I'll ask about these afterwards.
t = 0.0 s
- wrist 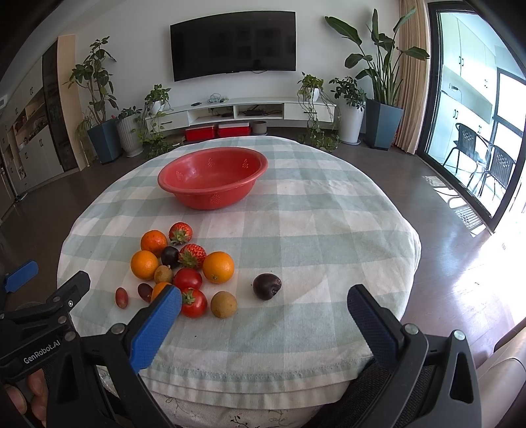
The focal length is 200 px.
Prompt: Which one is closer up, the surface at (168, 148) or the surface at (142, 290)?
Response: surface at (142, 290)

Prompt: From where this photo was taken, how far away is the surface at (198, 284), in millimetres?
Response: 210

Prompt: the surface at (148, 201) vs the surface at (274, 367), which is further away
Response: surface at (148, 201)

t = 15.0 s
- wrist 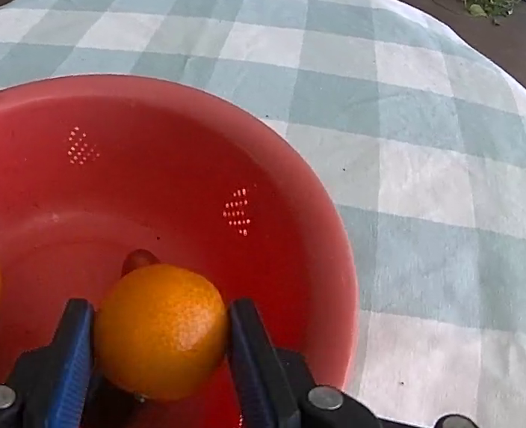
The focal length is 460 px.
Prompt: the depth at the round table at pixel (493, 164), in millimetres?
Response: 246

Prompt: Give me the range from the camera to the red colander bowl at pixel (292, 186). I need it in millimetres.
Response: 154

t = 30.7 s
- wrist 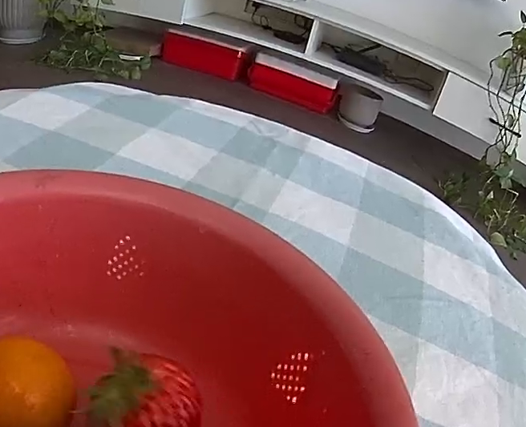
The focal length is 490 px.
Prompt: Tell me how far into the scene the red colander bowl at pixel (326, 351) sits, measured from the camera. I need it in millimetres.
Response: 157

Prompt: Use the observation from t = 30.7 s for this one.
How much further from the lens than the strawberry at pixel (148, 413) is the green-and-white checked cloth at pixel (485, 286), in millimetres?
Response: 190

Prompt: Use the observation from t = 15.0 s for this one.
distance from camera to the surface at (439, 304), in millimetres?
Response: 189

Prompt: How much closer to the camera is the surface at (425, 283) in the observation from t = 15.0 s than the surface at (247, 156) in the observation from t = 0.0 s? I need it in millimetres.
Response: 191

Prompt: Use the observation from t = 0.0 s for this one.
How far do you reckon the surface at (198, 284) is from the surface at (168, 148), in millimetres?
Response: 2109

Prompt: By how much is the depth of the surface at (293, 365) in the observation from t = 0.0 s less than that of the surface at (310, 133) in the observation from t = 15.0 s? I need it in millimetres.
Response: 97

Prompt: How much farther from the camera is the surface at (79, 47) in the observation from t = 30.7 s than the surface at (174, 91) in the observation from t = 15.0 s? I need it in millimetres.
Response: 1663

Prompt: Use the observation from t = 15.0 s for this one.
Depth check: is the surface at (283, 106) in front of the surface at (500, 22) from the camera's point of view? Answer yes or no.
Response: Yes.

